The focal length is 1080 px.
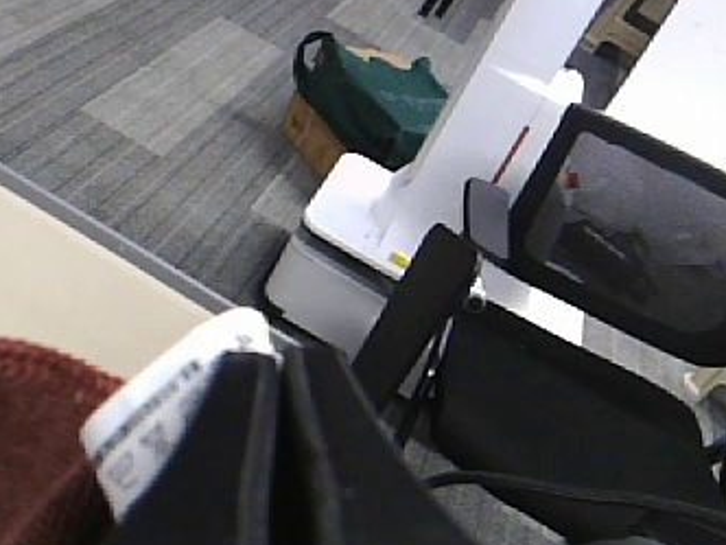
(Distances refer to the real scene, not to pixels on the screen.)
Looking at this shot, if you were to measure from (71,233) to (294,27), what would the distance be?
9.993 ft

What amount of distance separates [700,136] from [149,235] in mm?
2076

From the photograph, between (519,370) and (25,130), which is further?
(25,130)

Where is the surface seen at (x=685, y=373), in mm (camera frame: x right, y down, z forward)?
(800, 242, 2841)

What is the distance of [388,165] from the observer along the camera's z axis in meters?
2.647

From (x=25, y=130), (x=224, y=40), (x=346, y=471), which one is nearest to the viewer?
(x=346, y=471)

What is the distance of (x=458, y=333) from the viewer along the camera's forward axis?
1.700m

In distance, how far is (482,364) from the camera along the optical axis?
5.464 feet

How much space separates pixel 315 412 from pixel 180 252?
229.9 cm

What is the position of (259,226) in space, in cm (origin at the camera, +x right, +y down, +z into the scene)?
(-24.9, -10.9, 258.2)

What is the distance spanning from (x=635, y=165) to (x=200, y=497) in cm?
177.9

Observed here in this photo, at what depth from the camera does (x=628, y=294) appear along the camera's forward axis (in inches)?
71.25

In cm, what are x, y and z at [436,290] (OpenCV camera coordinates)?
(10.2, 2.3, 154.2)

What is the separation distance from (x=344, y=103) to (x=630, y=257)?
117.0cm

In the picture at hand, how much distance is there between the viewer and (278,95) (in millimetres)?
3176

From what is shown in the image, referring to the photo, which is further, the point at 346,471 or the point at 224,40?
the point at 224,40

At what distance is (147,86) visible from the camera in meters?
2.886

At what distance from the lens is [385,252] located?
7.280 feet

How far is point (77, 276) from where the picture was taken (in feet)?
2.355

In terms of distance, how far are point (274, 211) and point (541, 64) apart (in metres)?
0.884

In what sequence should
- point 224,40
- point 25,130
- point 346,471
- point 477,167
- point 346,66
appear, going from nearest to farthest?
1. point 346,471
2. point 477,167
3. point 25,130
4. point 346,66
5. point 224,40

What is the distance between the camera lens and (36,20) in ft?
9.503
